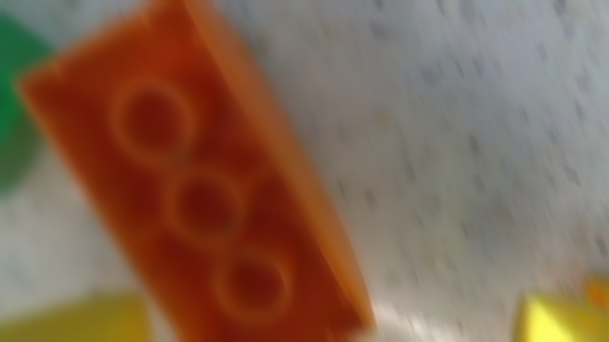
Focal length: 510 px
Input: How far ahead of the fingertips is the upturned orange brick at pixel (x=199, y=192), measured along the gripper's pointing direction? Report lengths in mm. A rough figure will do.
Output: Around 7 millimetres to go.
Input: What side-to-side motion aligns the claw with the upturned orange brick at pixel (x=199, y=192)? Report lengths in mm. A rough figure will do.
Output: Maybe 23 millimetres left.
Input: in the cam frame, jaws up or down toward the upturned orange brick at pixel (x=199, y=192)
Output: Nudge it up.
